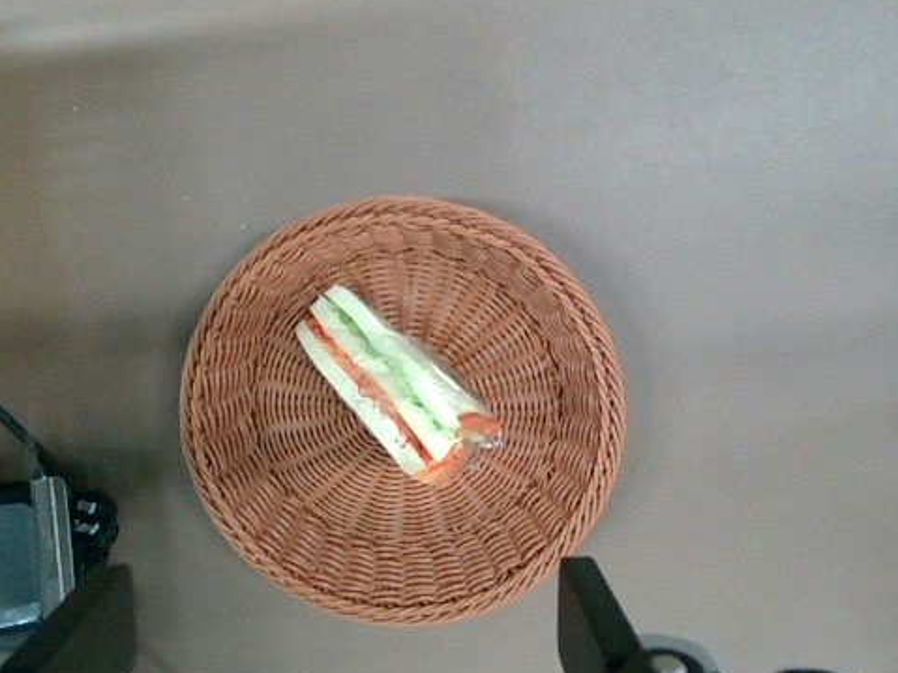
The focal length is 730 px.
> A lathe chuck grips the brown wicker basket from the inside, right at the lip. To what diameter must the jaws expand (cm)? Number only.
27.4
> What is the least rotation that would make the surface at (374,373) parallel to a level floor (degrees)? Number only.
47
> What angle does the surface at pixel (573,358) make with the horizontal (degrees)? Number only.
64
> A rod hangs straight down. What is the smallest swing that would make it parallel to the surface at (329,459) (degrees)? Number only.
87
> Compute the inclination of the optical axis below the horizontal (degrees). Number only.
79
